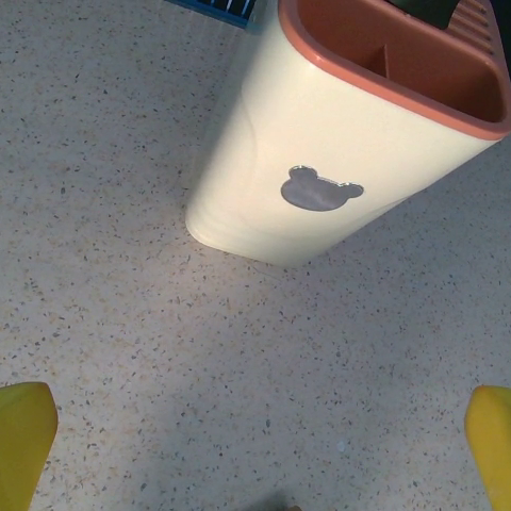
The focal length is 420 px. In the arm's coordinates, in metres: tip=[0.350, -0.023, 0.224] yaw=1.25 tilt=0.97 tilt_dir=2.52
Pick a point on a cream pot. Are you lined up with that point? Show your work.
Cream pot: at (317, 181)
Going straight down, the gripper lands at: (133, 432)
Error right in the picture ≈ 0.071 m
Error up in the picture ≈ 0.133 m
Picture right, in the arm's axes = (cos(yaw), sin(yaw)) = (cos(1.25), sin(1.25)) = (0.315, 0.949)
Picture up, in the arm's axes = (-sin(yaw), cos(yaw)) = (-0.949, 0.315)
Move = error right × picture right + error up × picture up = 0.071 × (0.315, 0.949) + 0.133 × (-0.949, 0.315) = (-0.104, 0.109) m
New position = tip + move = (0.350, -0.023) + (-0.104, 0.109) = (0.246, 0.086) m
Distance to move = √((-0.104)² + 0.109²) = 0.151 m
Lined up (within 0.02 m)? 0.151 ≥ 0.02, so no
